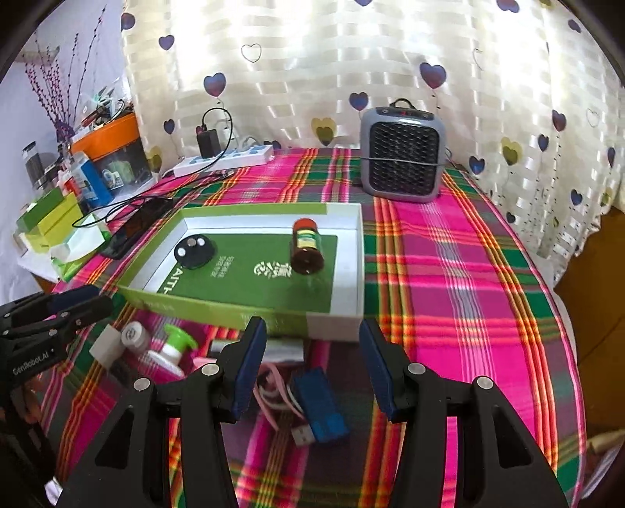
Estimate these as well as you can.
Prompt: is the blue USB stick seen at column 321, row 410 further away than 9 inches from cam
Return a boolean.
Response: False

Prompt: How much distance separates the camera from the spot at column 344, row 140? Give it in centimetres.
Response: That's 51.8 centimetres.

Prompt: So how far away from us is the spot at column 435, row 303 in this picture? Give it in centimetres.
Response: Depth: 19.2 centimetres.

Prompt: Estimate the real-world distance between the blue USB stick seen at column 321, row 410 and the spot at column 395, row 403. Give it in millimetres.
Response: Roughly 79 millimetres in a straight line.

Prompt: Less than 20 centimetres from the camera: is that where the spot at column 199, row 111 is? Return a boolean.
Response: False

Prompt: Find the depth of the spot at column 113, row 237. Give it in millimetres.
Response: 315 millimetres.

